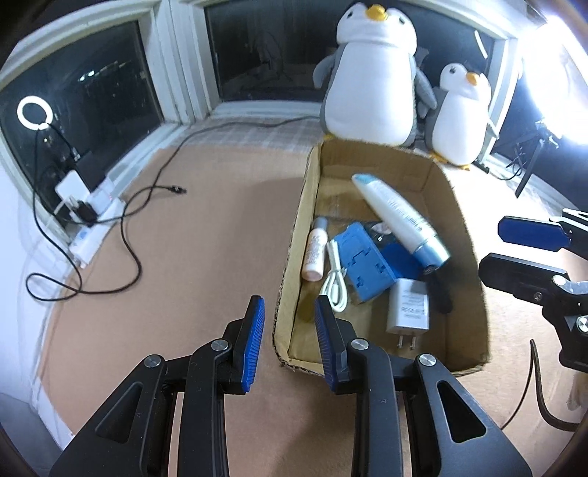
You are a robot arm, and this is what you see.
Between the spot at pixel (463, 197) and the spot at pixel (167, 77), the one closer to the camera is the spot at pixel (463, 197).
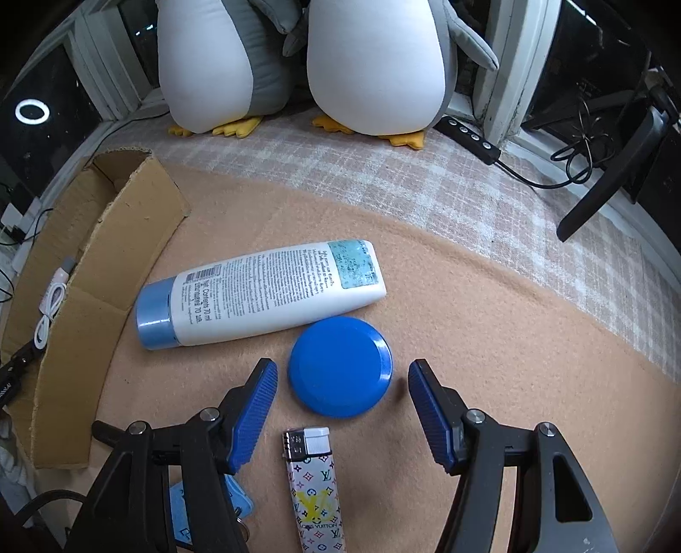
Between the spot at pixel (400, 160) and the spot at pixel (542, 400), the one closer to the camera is the spot at pixel (542, 400).
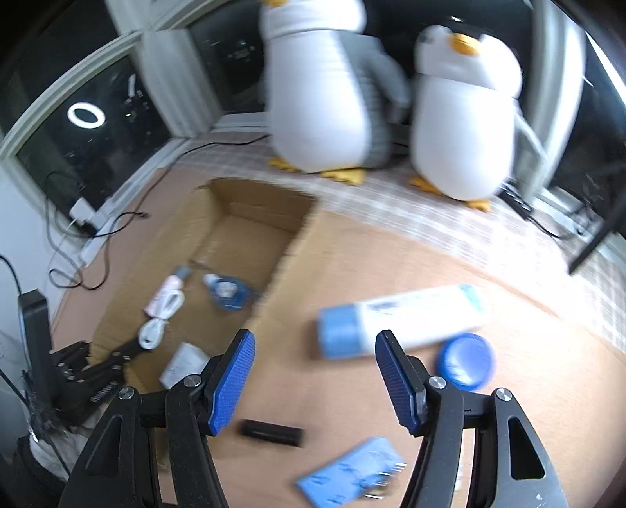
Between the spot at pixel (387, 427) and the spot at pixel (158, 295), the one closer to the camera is the spot at pixel (387, 427).
